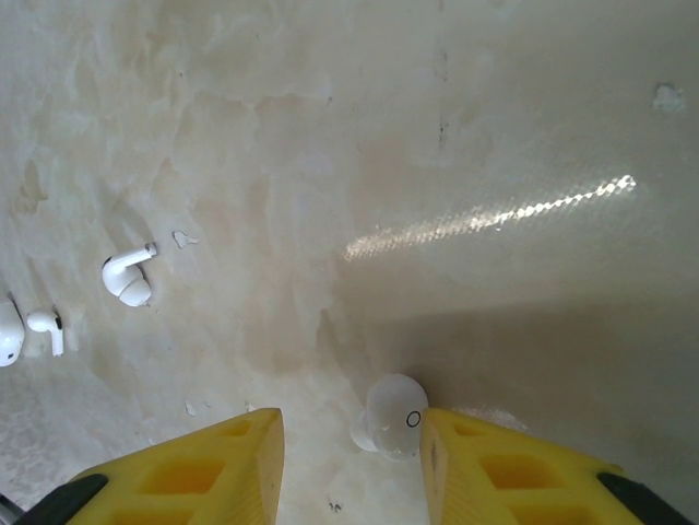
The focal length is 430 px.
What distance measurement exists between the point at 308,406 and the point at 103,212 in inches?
5.63

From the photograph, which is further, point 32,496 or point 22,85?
point 32,496

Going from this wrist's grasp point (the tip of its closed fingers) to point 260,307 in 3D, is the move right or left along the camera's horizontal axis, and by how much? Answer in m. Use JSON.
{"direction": "left", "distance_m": 0.031}

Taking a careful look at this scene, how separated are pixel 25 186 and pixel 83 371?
0.12m

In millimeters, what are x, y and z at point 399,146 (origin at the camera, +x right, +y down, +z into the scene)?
(12, -29, 102)

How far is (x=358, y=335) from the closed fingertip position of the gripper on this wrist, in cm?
3.2

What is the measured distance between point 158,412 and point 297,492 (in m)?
0.10

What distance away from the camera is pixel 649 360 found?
3.11 inches

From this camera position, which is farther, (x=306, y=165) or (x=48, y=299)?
(x=48, y=299)

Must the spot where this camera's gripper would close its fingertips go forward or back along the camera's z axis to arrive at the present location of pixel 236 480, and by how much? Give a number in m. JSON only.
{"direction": "back", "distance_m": 0.031}

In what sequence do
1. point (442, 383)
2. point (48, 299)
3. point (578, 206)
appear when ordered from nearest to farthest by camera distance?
point (578, 206)
point (442, 383)
point (48, 299)

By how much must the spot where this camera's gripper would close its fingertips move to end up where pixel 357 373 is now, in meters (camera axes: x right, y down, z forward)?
(0.002, -0.005, 0.031)

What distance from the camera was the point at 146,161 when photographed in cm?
17.1

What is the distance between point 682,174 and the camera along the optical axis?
7.1 centimetres

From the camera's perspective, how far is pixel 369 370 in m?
0.12

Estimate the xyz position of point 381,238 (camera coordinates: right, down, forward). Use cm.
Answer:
(0.8, -0.7, 11.0)

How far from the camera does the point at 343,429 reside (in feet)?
0.43

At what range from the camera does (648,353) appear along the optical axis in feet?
0.26

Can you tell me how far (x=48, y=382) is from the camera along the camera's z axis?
31.9cm

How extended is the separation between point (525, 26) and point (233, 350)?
135mm

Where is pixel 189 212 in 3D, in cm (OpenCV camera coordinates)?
(-6.0, -2.0, 16.0)

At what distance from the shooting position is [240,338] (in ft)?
0.51

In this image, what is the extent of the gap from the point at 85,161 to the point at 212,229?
0.10 metres

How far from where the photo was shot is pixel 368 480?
130 millimetres

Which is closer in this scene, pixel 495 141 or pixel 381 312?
pixel 495 141

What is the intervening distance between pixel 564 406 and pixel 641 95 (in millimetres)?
61

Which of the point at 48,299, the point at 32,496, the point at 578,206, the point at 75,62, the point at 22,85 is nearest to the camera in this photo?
the point at 578,206
